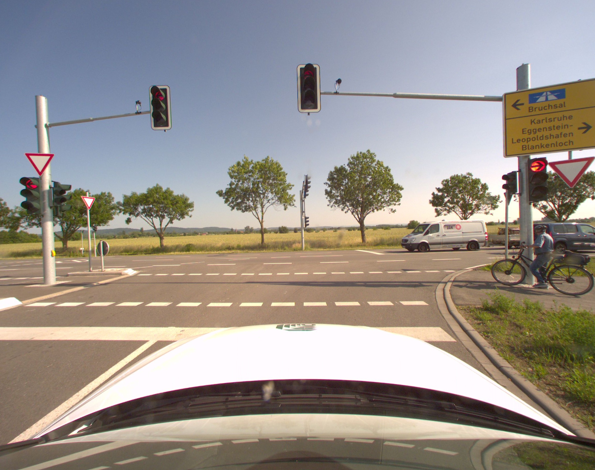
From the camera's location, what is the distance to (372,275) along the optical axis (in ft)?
27.6

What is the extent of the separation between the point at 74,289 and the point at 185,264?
647 cm

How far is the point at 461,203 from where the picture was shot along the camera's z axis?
34.3 metres

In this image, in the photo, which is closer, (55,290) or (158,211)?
(55,290)

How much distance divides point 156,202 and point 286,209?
17.2 m

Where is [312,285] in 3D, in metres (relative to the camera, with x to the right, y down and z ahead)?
(0.42, 1.45, 7.15)

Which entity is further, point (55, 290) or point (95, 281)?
point (95, 281)

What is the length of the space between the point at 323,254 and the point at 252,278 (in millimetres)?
10523

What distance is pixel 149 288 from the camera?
22.8ft

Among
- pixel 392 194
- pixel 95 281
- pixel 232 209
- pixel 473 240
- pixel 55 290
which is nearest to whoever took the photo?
pixel 55 290

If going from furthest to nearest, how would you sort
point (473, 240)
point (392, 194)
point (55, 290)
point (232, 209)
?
point (232, 209)
point (392, 194)
point (473, 240)
point (55, 290)

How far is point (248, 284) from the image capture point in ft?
24.5

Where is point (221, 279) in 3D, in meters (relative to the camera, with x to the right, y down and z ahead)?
(-2.61, 1.50, 8.24)

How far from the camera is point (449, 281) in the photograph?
725cm

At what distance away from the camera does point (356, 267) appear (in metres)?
10.6

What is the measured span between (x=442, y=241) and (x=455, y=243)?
3.10ft

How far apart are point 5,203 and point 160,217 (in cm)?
2568

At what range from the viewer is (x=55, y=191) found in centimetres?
769

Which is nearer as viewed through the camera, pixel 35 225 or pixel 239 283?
pixel 239 283

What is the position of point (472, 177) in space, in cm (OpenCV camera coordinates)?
(2314, -762, 3260)

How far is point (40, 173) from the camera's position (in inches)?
301

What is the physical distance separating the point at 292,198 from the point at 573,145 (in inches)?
1187

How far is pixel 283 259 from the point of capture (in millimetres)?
14830
